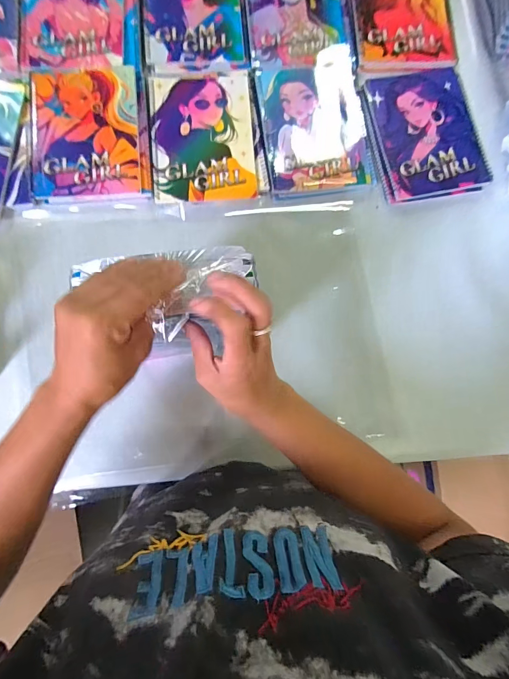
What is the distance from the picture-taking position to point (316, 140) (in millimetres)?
548

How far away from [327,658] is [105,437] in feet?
1.240

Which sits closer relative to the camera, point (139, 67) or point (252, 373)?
point (252, 373)

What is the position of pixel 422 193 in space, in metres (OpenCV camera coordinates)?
(0.248, -0.213, 0.546)

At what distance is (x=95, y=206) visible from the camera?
1.647 feet

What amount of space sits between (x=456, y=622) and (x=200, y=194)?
0.525 metres

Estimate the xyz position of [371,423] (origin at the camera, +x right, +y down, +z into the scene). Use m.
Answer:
(0.161, 0.117, 0.488)

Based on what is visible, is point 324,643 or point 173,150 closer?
point 324,643

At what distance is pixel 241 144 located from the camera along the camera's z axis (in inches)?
21.08

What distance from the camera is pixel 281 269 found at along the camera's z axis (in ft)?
1.737

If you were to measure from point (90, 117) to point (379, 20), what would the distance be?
0.472 m

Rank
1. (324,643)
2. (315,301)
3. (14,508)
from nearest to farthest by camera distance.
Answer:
(324,643), (14,508), (315,301)

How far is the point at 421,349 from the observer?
508mm

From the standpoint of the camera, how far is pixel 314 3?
58.8cm

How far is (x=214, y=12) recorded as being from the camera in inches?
22.46

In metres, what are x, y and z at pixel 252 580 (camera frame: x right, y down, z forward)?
(-0.002, 0.149, 0.210)

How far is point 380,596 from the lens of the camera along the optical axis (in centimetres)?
19.8

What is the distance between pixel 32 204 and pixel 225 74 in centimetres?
34.4

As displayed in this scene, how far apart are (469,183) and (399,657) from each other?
0.602 meters

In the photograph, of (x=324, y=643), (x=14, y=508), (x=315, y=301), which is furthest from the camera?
(x=315, y=301)

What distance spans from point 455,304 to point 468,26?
1.574 feet

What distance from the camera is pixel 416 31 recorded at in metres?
0.590
